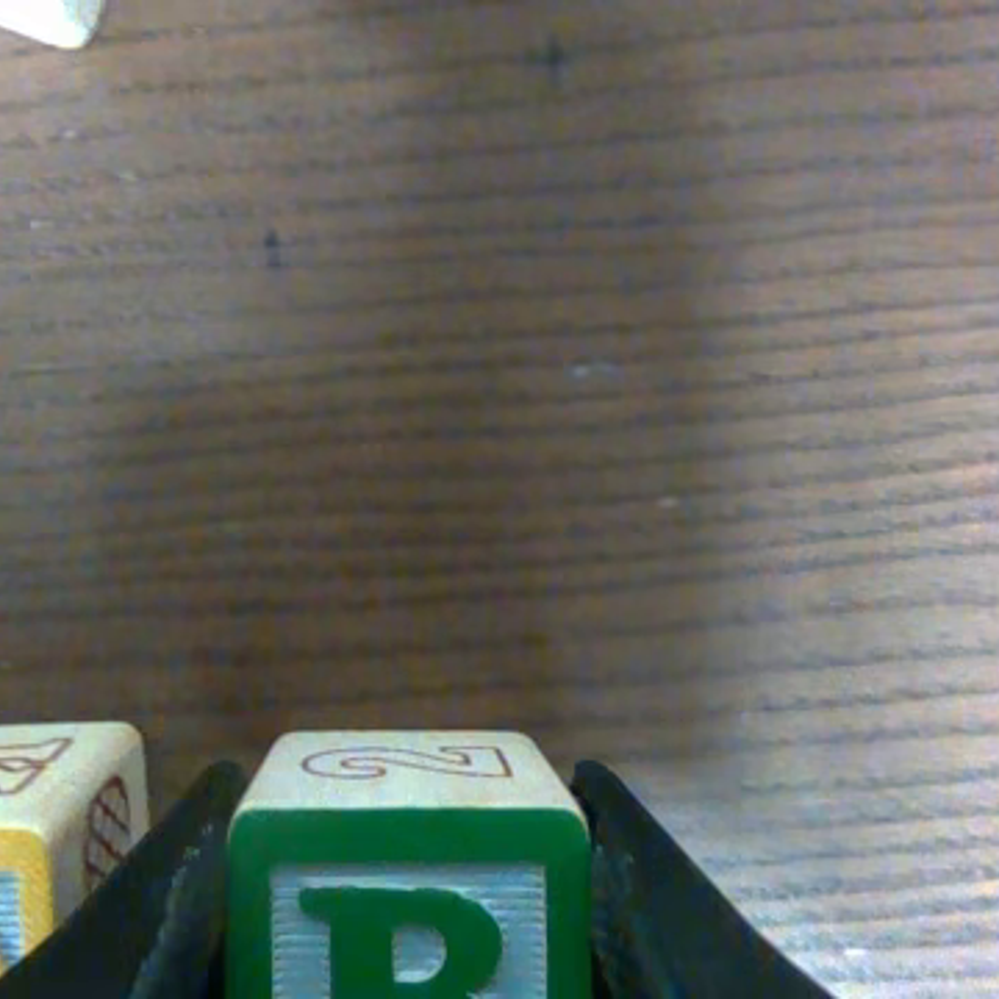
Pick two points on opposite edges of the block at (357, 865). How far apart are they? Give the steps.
True size ≈ 2.8 cm
Endpoints: (231, 865), (586, 865)
Size in the image = 586 − 231 = 355 px
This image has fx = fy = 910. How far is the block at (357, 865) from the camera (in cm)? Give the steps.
Depth = focal length × true size ÷ size in the image = 910 × 2.8 ÷ 355 = 7.2 cm
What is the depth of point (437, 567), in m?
0.103
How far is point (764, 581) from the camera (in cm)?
10.4
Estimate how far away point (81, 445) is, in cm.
10.2
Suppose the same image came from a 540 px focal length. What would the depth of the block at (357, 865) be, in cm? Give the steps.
Depth = focal length × true size ÷ size in the image = 540 × 2.8 ÷ 355 = 4.3 cm
